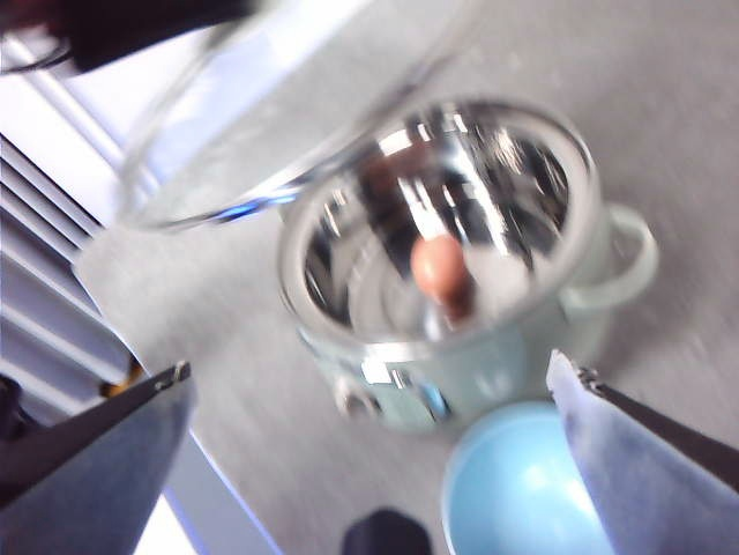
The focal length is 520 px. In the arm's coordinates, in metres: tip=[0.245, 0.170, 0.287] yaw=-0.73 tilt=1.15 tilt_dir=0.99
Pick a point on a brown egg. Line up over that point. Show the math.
Brown egg: pixel (437, 259)
Where the gripper would land: below the image
Error right in the image ≈ -0.008 m
Error up in the image ≈ 0.208 m
Image right, in the arm's axes = (cos(yaw), sin(yaw)) = (cos(-0.73), sin(-0.73)) = (0.745, -0.667)
Image up, in the arm's axes = (-sin(yaw), cos(yaw)) = (0.667, 0.745)
Move = error right × image right + error up × image up = -0.008 × (0.745, -0.667) + 0.208 × (0.667, 0.745) = (0.133, 0.160) m
New position = tip + move = (0.245, 0.170) + (0.133, 0.160) = (0.378, 0.330) m
Distance to move = √(0.133² + 0.160²) = 0.208 m
Already lined up (within 0.02 m)? 0.208 ≥ 0.02, so no
